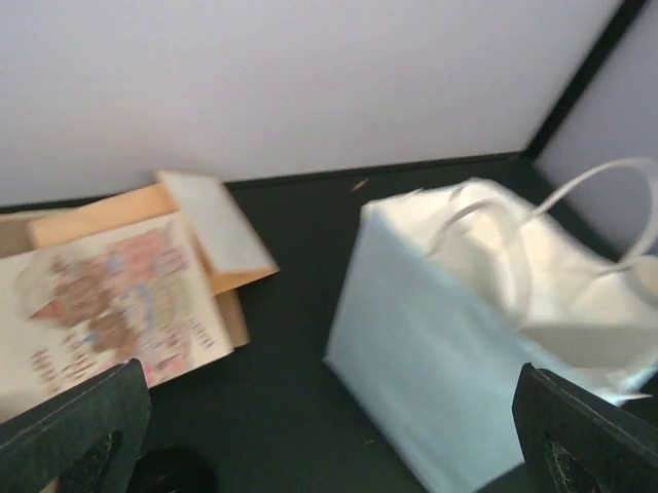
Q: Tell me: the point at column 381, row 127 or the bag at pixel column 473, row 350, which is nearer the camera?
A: the bag at pixel column 473, row 350
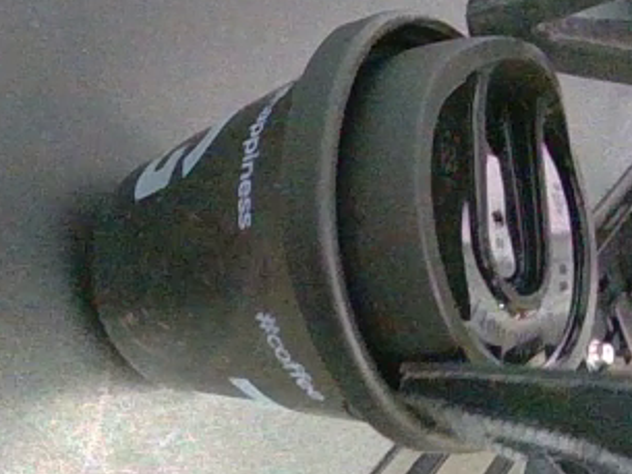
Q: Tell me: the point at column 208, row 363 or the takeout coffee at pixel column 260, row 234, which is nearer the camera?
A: the takeout coffee at pixel column 260, row 234
